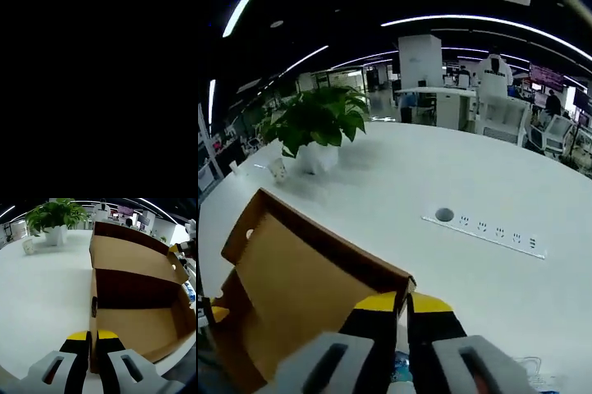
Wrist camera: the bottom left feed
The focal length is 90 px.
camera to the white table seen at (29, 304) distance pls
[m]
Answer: Depth: 0.174 m.
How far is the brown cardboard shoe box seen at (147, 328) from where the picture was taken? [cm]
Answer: Maybe 17.5 cm.
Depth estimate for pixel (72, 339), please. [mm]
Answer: I'd say 84 mm.
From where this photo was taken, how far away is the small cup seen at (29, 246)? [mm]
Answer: 300 mm from the camera.
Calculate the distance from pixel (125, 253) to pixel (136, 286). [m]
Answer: I'd say 0.075 m.
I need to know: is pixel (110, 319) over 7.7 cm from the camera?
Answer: Yes.
